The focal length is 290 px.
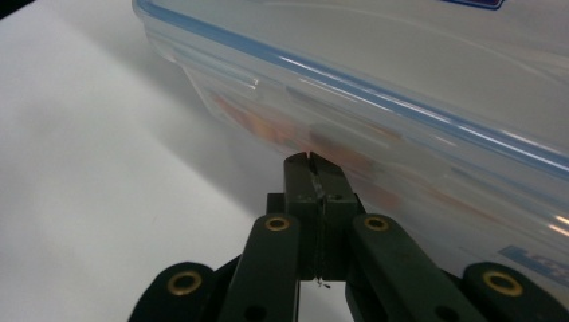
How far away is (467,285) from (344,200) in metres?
0.032

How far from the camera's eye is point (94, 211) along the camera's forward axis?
0.161m

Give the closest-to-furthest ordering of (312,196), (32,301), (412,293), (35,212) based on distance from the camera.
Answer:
(412,293) < (312,196) < (32,301) < (35,212)

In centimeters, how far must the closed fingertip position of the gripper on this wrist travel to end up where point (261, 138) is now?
6.1

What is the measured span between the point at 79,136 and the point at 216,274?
0.182 metres

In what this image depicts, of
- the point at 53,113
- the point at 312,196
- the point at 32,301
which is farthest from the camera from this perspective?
the point at 53,113

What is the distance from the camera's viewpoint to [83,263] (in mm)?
147

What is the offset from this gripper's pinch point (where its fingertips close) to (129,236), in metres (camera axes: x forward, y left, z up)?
(0.038, 0.089, -0.033)

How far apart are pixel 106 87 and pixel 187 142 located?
0.090m

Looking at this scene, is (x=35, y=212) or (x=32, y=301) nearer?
(x=32, y=301)

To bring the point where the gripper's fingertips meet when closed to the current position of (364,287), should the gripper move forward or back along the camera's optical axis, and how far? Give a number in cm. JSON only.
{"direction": "back", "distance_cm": 4.5}

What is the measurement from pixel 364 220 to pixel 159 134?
149 mm

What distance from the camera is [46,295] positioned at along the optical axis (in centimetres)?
14.1

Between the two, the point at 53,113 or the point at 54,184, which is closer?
the point at 54,184

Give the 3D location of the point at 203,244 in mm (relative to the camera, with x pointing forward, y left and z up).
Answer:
(143, 39, -41)

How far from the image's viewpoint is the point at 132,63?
0.725 feet

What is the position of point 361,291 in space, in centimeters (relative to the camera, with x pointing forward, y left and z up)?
(6.9, -1.8, -3.1)

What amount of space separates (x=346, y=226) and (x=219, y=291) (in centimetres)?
3.7

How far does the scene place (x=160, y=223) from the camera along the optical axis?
0.498 feet

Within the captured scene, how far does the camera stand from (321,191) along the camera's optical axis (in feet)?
0.275

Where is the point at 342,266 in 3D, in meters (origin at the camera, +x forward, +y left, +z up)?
(0.079, -0.016, -0.029)

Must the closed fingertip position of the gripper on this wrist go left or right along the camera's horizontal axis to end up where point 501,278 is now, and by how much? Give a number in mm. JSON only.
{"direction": "right", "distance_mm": 34}

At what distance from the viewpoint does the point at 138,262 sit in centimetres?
14.3

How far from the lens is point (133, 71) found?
216 millimetres

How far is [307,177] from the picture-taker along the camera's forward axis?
0.298 feet

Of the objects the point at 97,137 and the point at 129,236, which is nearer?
the point at 129,236
